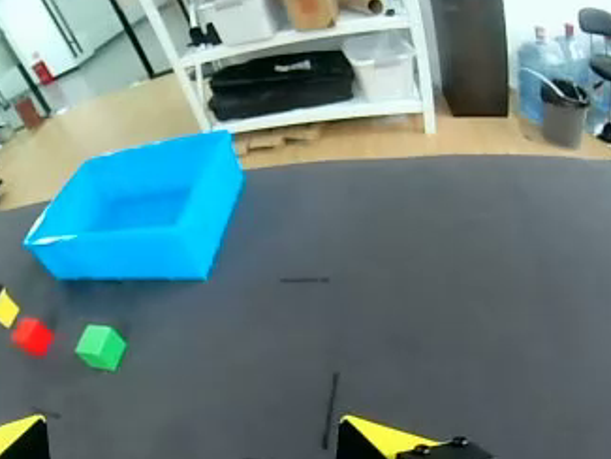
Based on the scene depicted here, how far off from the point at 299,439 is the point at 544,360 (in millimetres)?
193

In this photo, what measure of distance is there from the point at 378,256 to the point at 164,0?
335.0 centimetres

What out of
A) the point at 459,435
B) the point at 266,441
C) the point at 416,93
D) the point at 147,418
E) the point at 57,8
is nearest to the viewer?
the point at 459,435

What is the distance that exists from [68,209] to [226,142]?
0.22 metres

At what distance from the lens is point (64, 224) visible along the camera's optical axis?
1.421 feet

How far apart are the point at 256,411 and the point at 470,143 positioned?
5.565 ft

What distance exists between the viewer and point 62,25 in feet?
10.05

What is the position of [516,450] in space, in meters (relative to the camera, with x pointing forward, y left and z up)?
(0.209, -0.150, -0.134)

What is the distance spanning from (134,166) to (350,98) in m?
1.52

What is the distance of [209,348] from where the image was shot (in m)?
0.32

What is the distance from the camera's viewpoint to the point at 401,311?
12.20 inches

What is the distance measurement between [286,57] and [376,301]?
1886 mm

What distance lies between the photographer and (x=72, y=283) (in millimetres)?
419

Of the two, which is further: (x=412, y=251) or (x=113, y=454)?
(x=412, y=251)

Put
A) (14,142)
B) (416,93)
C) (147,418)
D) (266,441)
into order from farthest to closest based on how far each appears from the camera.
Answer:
(14,142), (416,93), (147,418), (266,441)

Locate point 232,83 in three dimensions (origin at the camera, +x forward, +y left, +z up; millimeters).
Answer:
(1866, 328, 729)

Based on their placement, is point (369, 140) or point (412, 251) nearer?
point (412, 251)

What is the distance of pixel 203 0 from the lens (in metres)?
1.47

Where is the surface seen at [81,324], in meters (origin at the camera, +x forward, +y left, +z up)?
(0.364, 0.234, -0.098)

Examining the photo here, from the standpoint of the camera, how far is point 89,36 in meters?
3.21

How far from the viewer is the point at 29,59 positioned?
329.0cm

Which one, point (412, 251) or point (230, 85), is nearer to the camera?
point (412, 251)

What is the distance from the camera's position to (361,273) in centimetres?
34.7
